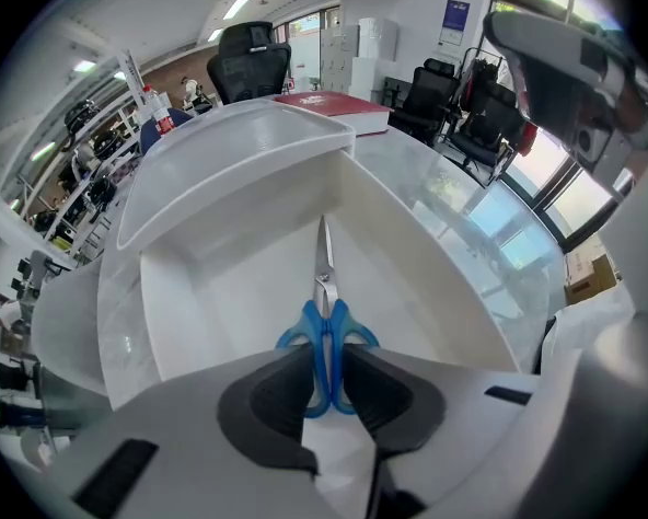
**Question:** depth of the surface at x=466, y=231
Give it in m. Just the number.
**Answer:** 0.179

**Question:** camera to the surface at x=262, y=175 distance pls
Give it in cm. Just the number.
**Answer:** 9.6

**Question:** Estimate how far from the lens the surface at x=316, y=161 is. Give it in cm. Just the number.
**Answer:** 12.2

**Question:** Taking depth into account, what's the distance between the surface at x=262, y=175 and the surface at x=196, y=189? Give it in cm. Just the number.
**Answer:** 4.0

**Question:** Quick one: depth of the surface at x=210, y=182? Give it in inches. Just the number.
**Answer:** 3.2

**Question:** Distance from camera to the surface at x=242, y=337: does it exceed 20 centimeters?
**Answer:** no

